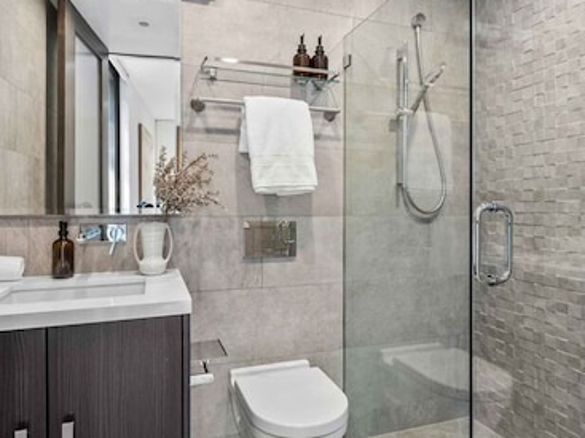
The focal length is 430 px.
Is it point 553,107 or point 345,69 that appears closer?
point 553,107

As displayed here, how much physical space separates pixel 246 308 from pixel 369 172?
0.83 meters

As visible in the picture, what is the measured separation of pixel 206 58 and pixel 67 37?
54 cm

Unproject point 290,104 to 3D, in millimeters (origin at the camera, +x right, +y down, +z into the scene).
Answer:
(-8, -513, 1874)

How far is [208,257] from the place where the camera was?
188 centimetres

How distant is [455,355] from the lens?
150 centimetres

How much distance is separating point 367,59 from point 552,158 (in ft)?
2.84

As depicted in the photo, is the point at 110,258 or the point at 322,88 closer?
the point at 110,258

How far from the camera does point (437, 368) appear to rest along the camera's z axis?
159cm

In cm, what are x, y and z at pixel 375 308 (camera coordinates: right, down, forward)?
(37, 39, 191)

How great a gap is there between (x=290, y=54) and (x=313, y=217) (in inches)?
30.7

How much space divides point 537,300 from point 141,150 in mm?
1665

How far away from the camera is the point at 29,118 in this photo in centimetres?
162

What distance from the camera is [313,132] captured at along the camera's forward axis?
6.60 feet

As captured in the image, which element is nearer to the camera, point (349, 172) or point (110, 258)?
point (110, 258)

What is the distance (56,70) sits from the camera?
5.38 ft

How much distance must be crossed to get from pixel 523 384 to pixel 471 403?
330 millimetres

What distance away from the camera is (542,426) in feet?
5.25

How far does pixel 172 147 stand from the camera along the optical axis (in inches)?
70.9

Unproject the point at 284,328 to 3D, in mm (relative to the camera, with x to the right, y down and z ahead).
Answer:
(-38, 509, 2015)

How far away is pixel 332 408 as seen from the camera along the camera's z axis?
153 centimetres
